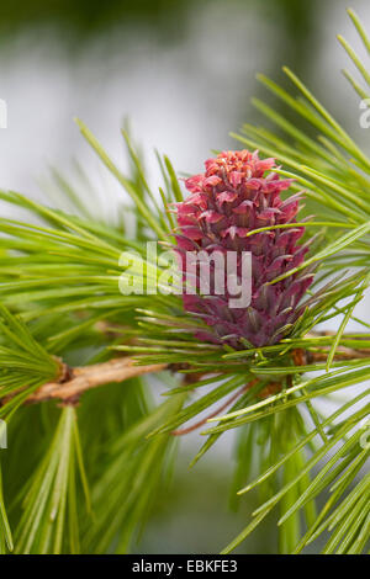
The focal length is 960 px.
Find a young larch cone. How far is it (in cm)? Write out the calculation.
Pixel: (228, 229)
Endpoints: (231, 153), (260, 345)
Size in the image = sqrt((260 - 231)^2 + (345 - 153)^2) = 194 px
Real size ≈ 2.3 cm
Distance from the camera = focal length * real size / size in the image = 960 * 2.3 / 194 = 11.4 cm
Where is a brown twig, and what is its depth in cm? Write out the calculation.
Pixel: (91, 378)
Endpoints: (28, 397), (164, 364)
Size in the image = sqrt((164 - 28)^2 + (397 - 364)^2) = 140 px
Real size ≈ 2.0 cm
Distance from the camera = focal length * real size / size in the image = 960 * 2.0 / 140 = 13.7 cm
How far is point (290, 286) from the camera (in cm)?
11.4
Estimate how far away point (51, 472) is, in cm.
13.3
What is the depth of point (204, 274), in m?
0.113
